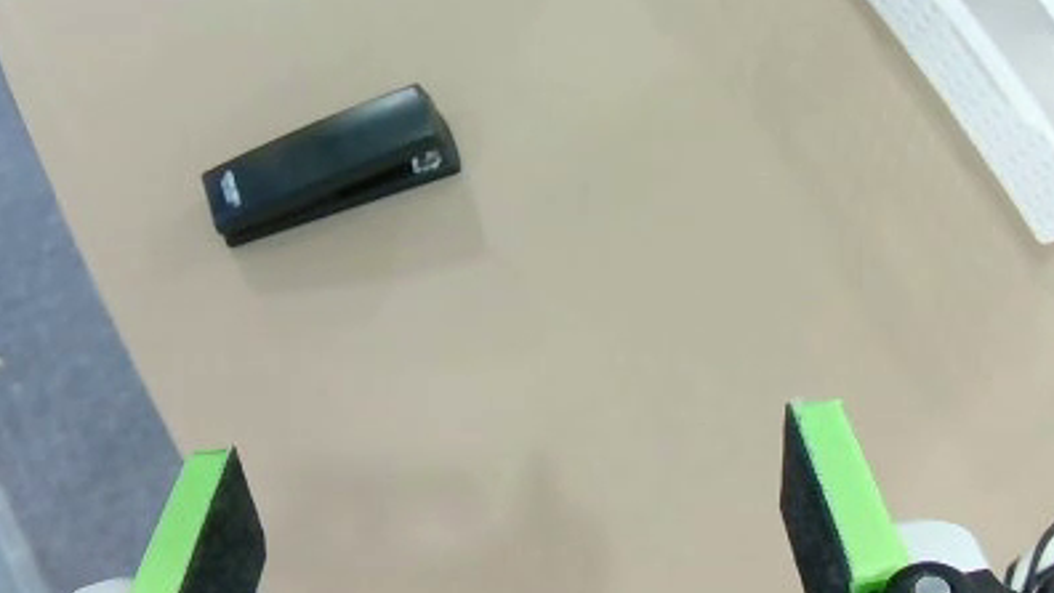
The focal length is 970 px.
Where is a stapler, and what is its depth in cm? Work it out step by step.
Location: (334, 168)
Edge pixels: (209, 203), (446, 125)
Apparent size = sqrt((446 - 209)^2 + (203 - 125)^2) = 250 px
True size: about 11.5 cm
Distance from the camera = focal length * true size / apparent size = 970 * 11.5 / 250 = 44.6 cm
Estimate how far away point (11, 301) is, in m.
1.401
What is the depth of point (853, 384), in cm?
43.1
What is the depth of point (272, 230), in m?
0.460
